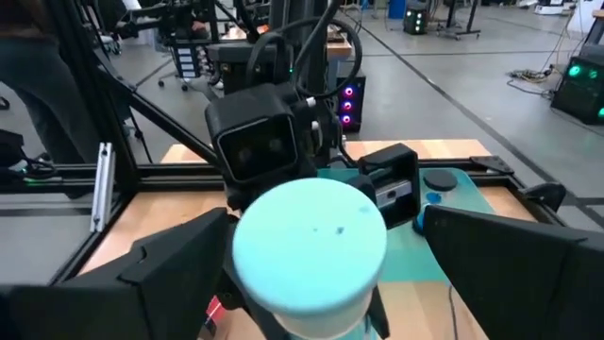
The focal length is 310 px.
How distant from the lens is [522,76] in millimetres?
3605

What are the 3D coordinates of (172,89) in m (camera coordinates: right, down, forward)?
(-1.395, -0.857, 3.328)

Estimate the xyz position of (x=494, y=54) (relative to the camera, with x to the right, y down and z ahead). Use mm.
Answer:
(2888, -1695, 4537)

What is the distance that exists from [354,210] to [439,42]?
586.3 cm

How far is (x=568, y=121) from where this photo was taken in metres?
2.714

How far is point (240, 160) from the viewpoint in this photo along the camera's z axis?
0.180 metres

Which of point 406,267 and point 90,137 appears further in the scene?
point 90,137

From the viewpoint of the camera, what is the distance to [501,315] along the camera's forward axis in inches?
2.87

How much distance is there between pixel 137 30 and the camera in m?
1.600

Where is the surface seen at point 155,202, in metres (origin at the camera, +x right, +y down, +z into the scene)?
(-0.271, 0.064, 0.571)

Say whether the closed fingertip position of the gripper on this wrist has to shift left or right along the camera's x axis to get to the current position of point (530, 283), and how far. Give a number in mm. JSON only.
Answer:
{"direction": "right", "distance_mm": 38}

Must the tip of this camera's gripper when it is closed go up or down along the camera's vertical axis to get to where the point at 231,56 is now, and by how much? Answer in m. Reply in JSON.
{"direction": "up", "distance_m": 0.103}

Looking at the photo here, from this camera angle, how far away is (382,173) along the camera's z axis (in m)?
0.206

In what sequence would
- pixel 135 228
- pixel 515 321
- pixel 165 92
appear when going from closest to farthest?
1. pixel 515 321
2. pixel 135 228
3. pixel 165 92

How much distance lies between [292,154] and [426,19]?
6.206 meters

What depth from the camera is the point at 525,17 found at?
5711 millimetres

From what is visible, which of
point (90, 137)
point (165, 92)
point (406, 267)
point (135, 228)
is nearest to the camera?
point (406, 267)

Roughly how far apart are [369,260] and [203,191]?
0.553 meters

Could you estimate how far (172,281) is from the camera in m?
0.070

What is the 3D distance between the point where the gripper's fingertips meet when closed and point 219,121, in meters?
0.096

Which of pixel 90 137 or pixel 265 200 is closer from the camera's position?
pixel 265 200

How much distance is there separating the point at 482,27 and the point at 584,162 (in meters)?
4.299

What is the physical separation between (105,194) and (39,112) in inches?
60.63

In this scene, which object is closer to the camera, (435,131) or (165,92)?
(435,131)

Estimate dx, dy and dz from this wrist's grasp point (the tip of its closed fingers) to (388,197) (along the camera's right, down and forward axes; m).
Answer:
(0.048, 0.001, 0.096)

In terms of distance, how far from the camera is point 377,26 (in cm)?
588.5

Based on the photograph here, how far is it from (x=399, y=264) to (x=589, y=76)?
3.357m
